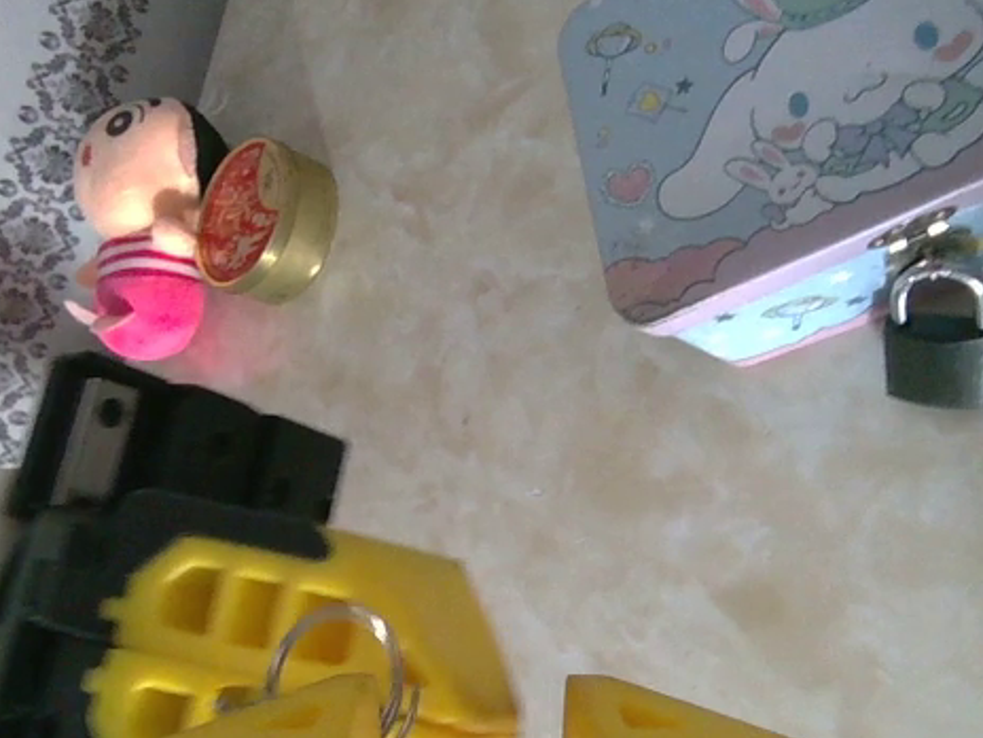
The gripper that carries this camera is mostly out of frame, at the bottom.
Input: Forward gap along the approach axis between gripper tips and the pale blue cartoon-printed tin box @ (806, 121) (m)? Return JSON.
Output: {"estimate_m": 0.178}
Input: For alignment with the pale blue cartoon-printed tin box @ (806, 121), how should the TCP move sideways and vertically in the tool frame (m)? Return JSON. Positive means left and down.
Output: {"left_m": -0.097, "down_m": -0.042}
